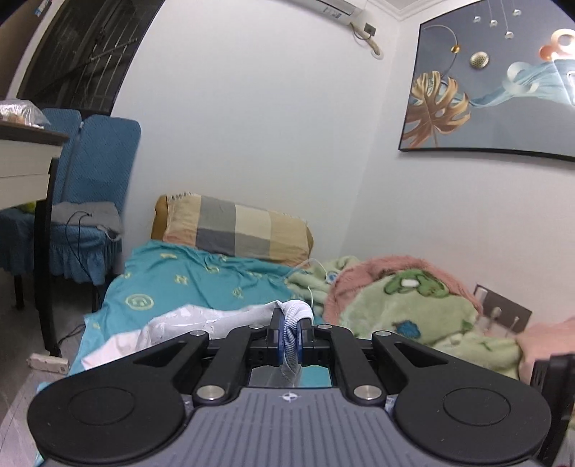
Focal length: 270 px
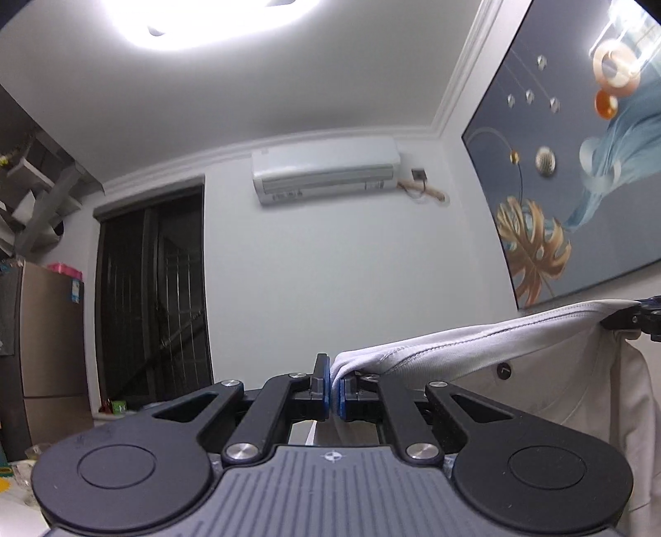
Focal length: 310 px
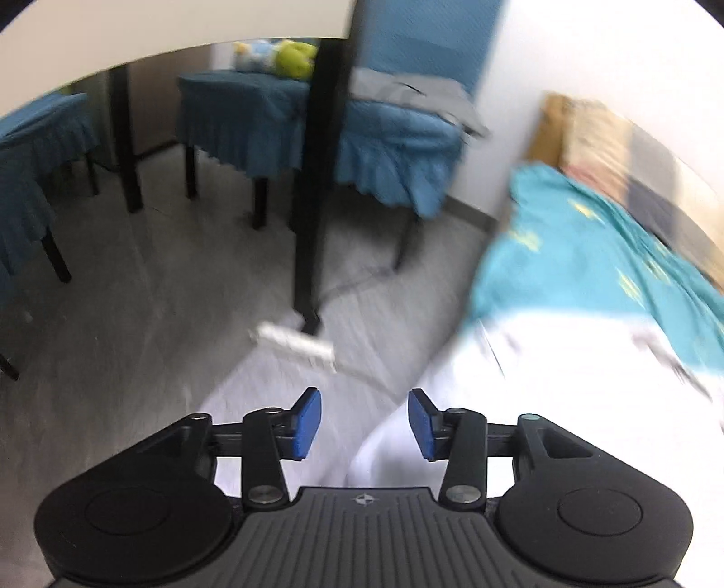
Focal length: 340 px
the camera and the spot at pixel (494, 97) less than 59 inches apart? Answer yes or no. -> yes
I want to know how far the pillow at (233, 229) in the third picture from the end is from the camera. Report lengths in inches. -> I'd estimate 45.8 inches.
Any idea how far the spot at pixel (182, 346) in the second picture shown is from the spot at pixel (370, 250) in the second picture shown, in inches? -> That's roughly 47.0 inches.
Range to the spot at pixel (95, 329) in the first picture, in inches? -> Around 15.6 inches.
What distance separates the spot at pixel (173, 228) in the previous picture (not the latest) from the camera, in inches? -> Roughly 70.2 inches.
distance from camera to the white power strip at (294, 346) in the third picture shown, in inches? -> Its depth is about 25.5 inches.
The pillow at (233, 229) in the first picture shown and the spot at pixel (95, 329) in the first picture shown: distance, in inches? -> My estimate is 32.0 inches.
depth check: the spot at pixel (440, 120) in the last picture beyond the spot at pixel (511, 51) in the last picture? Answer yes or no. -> no
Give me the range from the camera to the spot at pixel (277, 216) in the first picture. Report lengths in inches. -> Its depth is about 52.2 inches.
